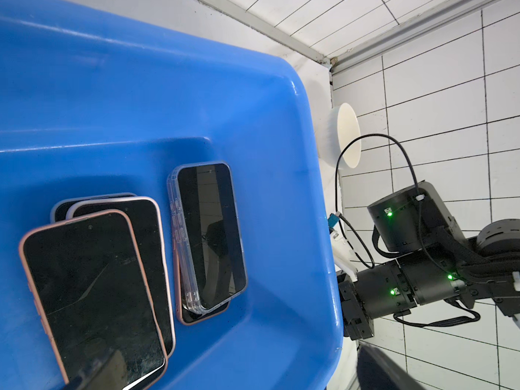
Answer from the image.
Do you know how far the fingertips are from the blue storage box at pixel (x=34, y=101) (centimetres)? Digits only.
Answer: 16.7
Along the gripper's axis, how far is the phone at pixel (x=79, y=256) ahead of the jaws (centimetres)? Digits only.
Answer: 9.2
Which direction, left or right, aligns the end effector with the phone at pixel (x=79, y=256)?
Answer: left
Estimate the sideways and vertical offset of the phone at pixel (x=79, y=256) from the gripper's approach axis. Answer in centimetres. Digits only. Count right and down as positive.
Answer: (-11.3, 2.1)
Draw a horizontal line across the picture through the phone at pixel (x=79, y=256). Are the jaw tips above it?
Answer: no
